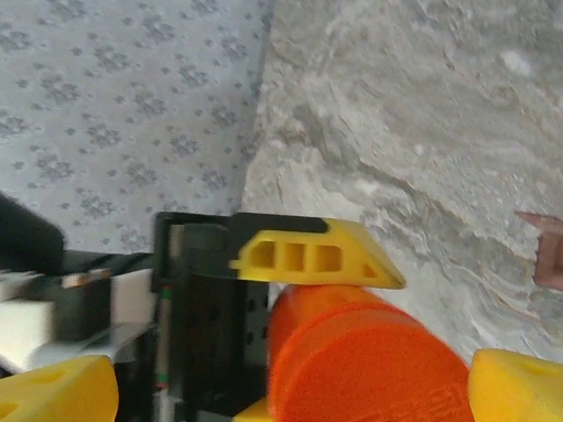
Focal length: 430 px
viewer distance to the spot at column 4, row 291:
12.4 cm.
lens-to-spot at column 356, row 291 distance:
14.7 cm.
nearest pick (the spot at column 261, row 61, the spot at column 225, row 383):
The spot at column 225, row 383.
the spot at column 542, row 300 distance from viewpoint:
32.0 cm.
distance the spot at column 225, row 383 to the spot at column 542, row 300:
25.5 cm.
